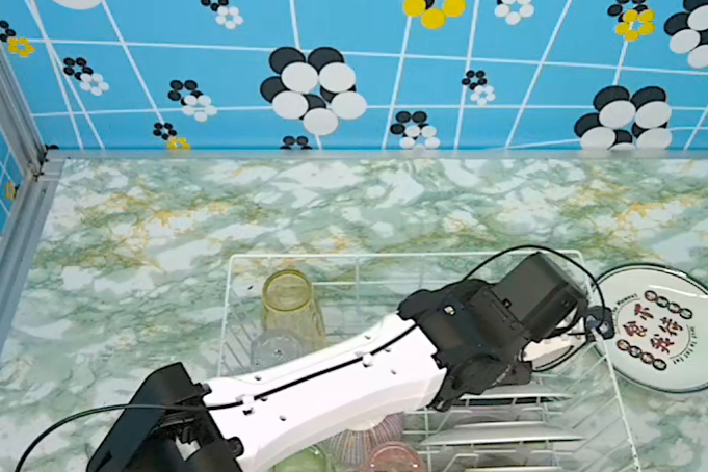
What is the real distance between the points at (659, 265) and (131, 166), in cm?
81.0
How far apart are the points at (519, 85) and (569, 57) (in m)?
0.083
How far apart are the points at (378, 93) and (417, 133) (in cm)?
9.9
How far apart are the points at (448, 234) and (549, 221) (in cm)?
15.5
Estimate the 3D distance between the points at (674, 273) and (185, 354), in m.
0.673
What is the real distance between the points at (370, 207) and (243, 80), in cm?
27.5
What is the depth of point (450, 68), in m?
1.149
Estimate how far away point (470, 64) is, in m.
1.152
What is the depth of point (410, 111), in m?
1.216
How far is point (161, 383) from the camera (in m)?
0.494
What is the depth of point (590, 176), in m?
1.200
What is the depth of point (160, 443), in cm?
52.6
